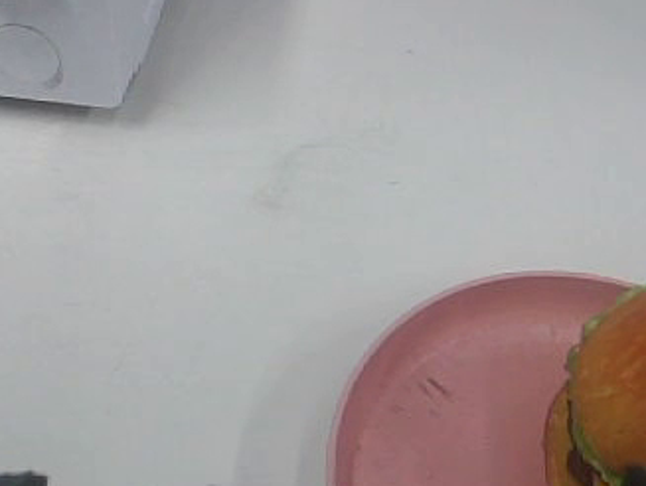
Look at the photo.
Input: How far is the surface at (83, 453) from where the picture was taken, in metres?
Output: 0.402
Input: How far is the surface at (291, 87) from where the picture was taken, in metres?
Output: 0.571
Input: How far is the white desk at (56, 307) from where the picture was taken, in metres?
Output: 0.453
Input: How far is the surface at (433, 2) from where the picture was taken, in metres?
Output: 0.639
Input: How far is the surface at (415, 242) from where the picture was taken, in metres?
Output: 0.494
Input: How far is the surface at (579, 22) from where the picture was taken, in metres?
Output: 0.635
